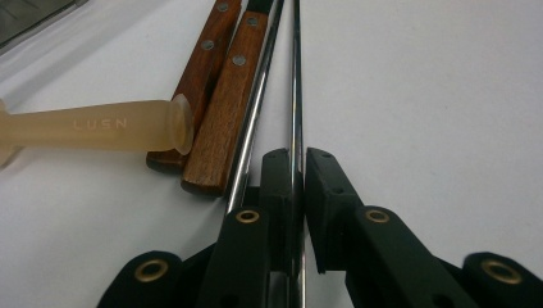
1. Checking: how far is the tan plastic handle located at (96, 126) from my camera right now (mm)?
Approximately 94 millimeters
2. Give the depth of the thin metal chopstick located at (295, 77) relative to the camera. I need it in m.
Approximately 0.138 meters
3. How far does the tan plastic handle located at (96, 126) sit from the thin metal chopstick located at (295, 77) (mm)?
Approximately 88 millimeters
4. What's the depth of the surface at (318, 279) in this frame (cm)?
Approximately 8.7 centimeters
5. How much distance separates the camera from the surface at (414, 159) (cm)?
Approximately 12.5 centimeters
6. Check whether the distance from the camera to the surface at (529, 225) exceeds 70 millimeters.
Yes
